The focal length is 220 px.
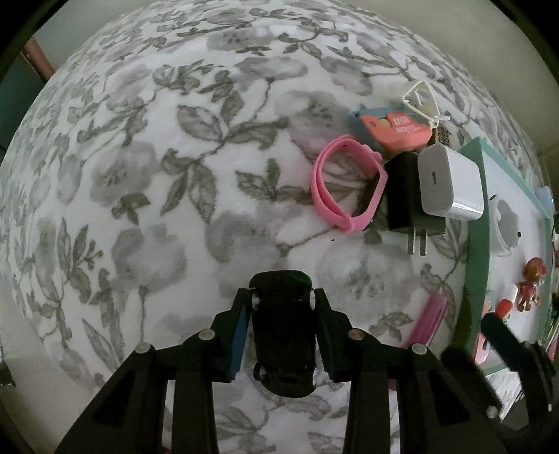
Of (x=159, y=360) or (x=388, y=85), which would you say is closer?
(x=159, y=360)

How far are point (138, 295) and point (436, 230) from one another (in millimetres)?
206

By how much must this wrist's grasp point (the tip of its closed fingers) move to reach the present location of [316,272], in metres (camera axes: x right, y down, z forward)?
(0.023, -0.015, 0.000)

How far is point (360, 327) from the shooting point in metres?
0.127

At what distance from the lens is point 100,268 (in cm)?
12.2

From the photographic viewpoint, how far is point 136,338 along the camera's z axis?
0.383 ft

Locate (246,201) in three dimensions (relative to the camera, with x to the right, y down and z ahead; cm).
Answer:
(-2.1, -2.4, 13.4)

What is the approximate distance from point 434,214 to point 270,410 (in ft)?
0.549

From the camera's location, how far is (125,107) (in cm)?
14.1

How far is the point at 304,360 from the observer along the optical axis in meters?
0.096

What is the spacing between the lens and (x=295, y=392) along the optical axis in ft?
0.307

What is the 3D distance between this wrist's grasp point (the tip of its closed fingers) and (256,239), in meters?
0.038

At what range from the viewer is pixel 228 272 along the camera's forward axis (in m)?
0.128

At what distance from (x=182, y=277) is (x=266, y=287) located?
5.8 centimetres

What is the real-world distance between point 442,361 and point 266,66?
1.032ft

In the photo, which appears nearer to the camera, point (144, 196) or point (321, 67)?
point (144, 196)

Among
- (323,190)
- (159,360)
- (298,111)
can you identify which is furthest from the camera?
(298,111)

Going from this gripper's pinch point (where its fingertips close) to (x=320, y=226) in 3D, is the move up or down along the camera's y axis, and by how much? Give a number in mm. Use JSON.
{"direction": "up", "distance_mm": 44}

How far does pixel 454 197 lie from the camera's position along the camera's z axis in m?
0.086

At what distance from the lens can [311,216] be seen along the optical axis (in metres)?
0.135

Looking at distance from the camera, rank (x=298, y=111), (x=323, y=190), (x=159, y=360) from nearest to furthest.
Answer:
(x=159, y=360) → (x=323, y=190) → (x=298, y=111)

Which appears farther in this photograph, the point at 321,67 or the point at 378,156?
the point at 321,67

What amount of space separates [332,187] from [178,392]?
139 mm

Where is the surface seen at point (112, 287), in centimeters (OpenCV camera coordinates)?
(-12.2, 3.5, 12.1)

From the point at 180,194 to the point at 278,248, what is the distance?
0.076 meters

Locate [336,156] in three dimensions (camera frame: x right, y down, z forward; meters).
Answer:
(0.041, -0.060, 0.142)

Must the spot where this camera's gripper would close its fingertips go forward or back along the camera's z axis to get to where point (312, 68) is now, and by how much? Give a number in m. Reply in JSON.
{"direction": "forward", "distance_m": 0.025}
